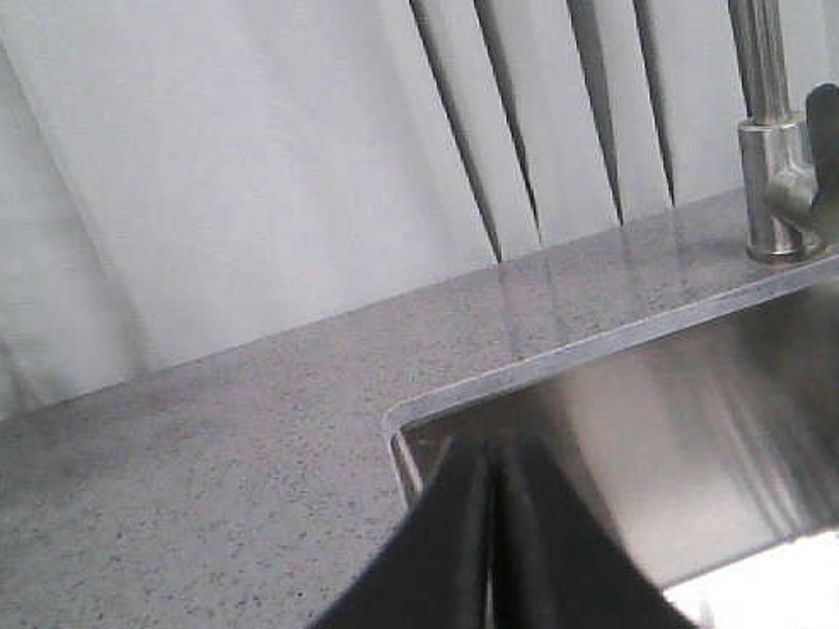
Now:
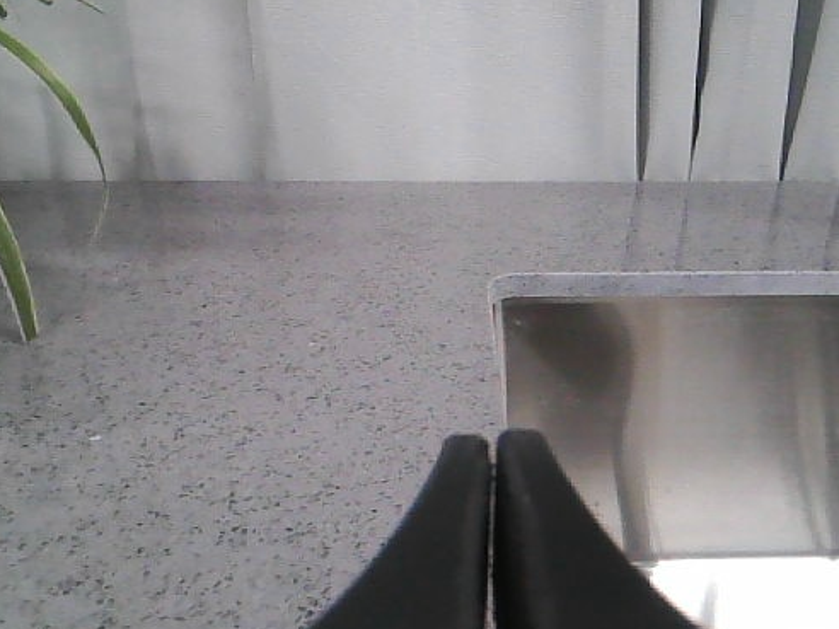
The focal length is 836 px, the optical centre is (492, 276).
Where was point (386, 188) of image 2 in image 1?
[267, 344]
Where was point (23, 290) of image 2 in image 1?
out of view
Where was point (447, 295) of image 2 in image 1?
[347, 446]
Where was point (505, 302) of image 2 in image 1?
[404, 429]
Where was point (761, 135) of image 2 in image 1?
[591, 190]
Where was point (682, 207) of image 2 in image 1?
[541, 279]
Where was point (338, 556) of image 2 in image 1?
out of view
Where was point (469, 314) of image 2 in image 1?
[371, 460]
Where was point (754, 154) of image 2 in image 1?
[591, 208]
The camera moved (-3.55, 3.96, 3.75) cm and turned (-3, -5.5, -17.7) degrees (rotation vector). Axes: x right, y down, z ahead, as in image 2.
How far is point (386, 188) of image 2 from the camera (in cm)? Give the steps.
Same point in image 1: (267, 344)
Lens distortion: small
Without the rotation = (267, 344) rotated by (3, 5.5, 17.7) degrees = (347, 242)
Shift in y = 242 − 188 = 54 px
Pixels from centre = 242 − 276 = -34 px
Depth = (focal length × move down − pixels from centre × move ahead) ÷ shift = (836 × 3.96 − (-34) × 3.75) ÷ 54 = (3310.56 − (-127.5)) ÷ 54 = 3438.06 ÷ 54 = 63.7 cm
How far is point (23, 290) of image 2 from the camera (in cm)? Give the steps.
Same point in image 1: out of view, so can't triangulate
Estimated depth ≈ 39.6 cm
